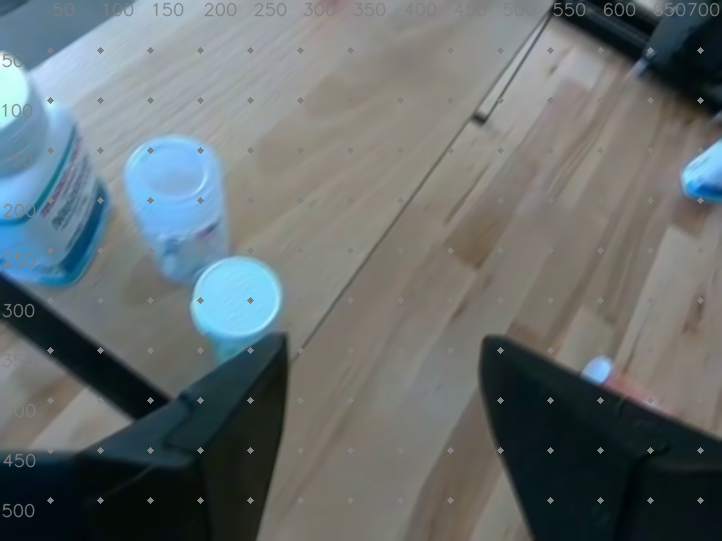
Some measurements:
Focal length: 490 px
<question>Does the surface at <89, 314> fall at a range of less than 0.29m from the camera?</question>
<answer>Yes</answer>
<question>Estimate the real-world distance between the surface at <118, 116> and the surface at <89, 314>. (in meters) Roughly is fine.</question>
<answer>0.11m</answer>
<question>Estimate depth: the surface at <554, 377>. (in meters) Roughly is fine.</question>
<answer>0.08m</answer>
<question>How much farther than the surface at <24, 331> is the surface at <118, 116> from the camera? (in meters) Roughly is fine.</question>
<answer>0.08m</answer>
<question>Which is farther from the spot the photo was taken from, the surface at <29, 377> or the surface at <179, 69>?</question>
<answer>The surface at <29, 377></answer>
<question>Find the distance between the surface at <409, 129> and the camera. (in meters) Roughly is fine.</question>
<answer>0.27m</answer>
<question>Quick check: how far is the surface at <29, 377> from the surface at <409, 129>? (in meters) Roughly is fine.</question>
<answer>0.29m</answer>
